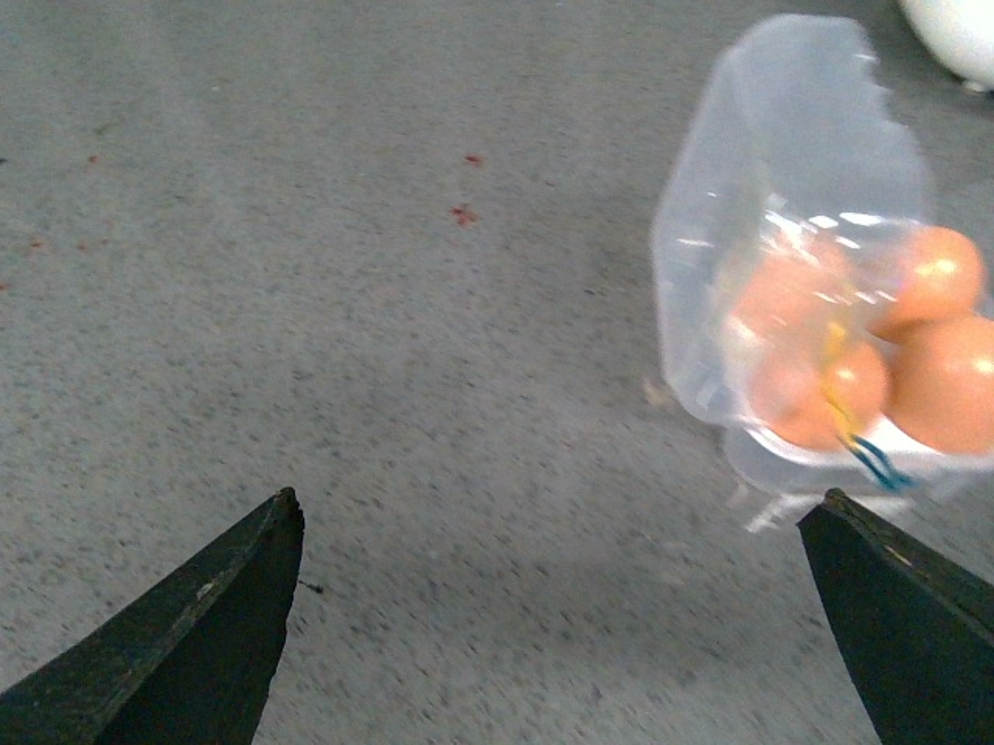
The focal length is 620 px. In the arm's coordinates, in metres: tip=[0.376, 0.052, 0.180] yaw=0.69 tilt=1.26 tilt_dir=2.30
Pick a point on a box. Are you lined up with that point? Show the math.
Box: pixel (805, 457)
Where the gripper would land if it went straight down: (564, 715)
Offset right in the picture ~ 0.087 m
Offset up in the picture ~ 0.069 m
Picture right, in the arm's axes = (cos(yaw), sin(yaw)) = (cos(0.69), sin(0.69)) = (0.771, 0.637)
Picture up, in the arm's axes = (-sin(yaw), cos(yaw)) = (-0.637, 0.771)
Move = offset right * picture right + offset up * picture up = 0.087 * (0.771, 0.637) + 0.069 * (-0.637, 0.771) = (0.023, 0.109) m
New position = tip + move = (0.376, 0.052) + (0.023, 0.109) = (0.399, 0.161) m
Length of the move = sqrt(0.023**2 + 0.109**2) = 0.111 m
Lined up (within 0.02 m)? 0.111 >= 0.02, so no
